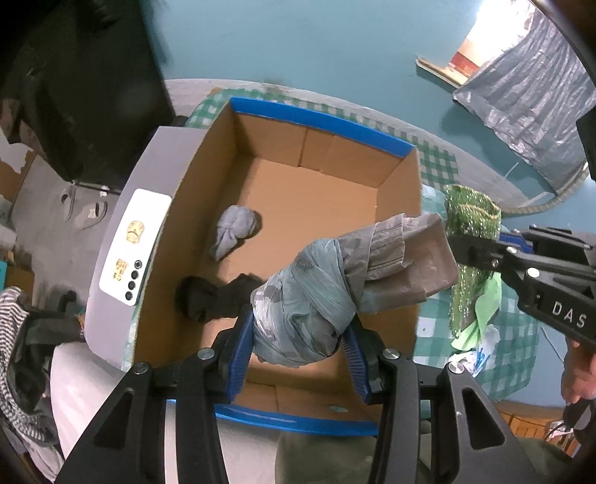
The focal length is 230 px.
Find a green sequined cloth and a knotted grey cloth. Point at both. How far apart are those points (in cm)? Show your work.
Green sequined cloth: at (471, 220), depth: about 10.5 cm
Knotted grey cloth: at (233, 231), depth: about 25.5 cm
Difference in the image plane: about 17.7 cm
Depth difference = 25.5 - 10.5 = 15.0 cm
Straight-line distance = sqrt(difference in the image plane^2 + depth difference^2) = sqrt(17.7^2 + 15.0^2) = 23.2 cm
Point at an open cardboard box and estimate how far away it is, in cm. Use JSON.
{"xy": [209, 178], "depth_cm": 23.5}
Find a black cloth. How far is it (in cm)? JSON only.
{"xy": [209, 295], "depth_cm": 21.9}
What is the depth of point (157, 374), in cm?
6.4
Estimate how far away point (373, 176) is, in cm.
30.0
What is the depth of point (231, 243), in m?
0.26
